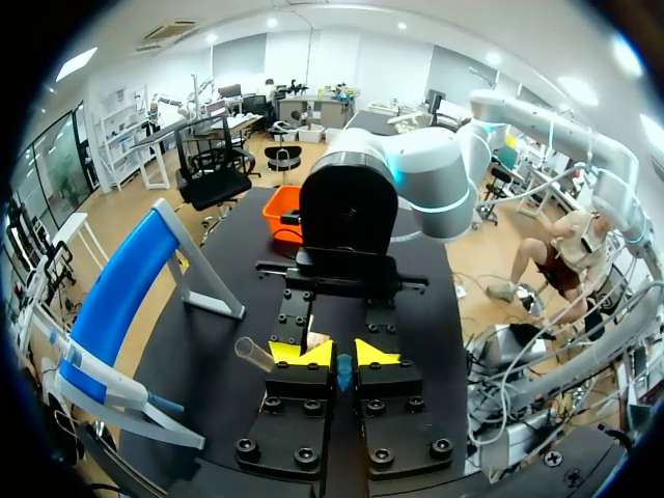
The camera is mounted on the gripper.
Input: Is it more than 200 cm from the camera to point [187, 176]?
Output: No
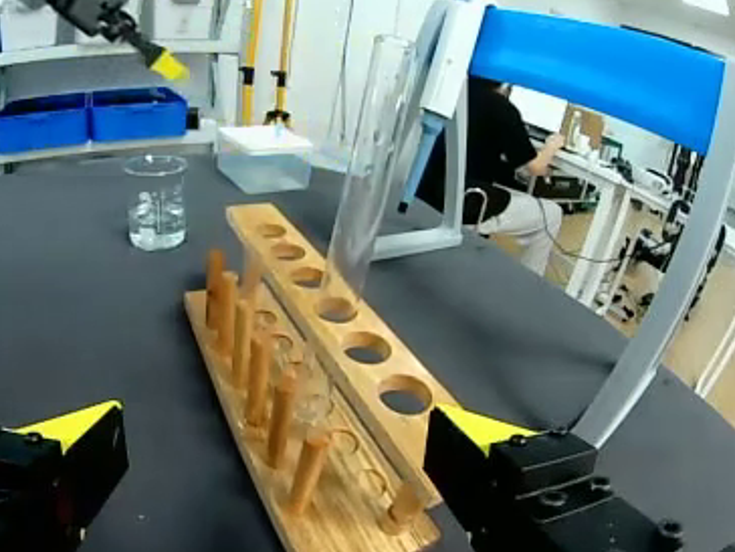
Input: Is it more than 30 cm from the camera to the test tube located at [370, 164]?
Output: No
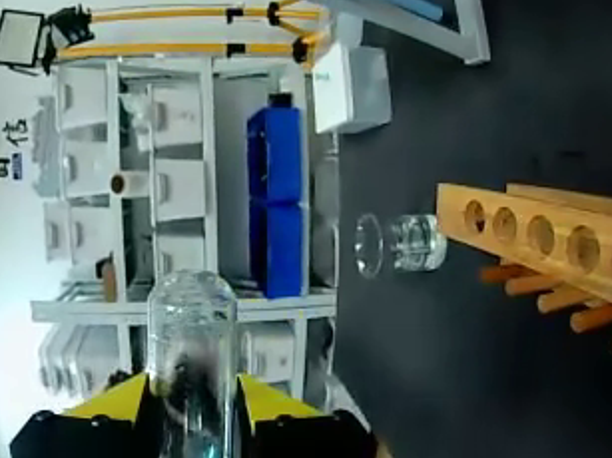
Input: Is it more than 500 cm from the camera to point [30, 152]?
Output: No
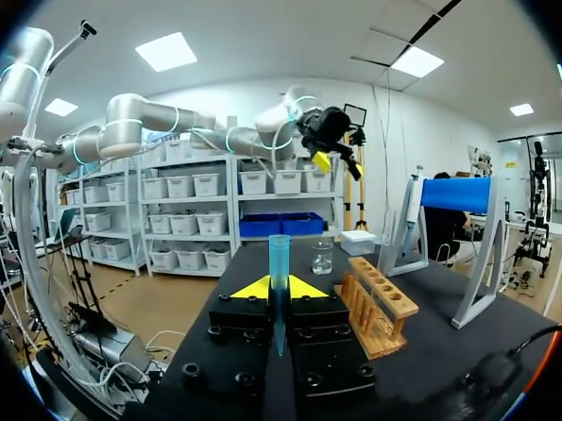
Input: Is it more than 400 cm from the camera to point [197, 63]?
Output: No
